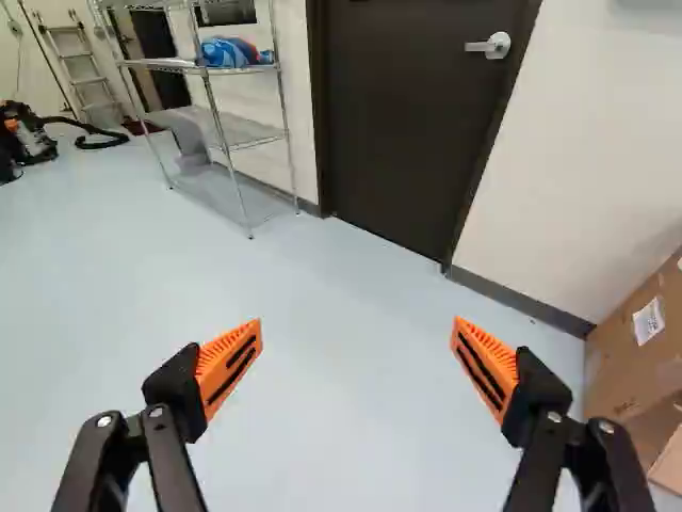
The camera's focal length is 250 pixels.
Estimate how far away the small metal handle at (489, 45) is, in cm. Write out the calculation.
Physical size ≈ 15.1 cm
Opposite edges: (465, 45), (510, 45)
Apparent size = 510 - 465 = 45 px
Depth = focal length × physical size / apparent size = 250 × 15.1 / 45 = 83.9 cm
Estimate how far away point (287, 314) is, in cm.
120.7
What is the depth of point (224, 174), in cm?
238.9
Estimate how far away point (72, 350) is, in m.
1.03
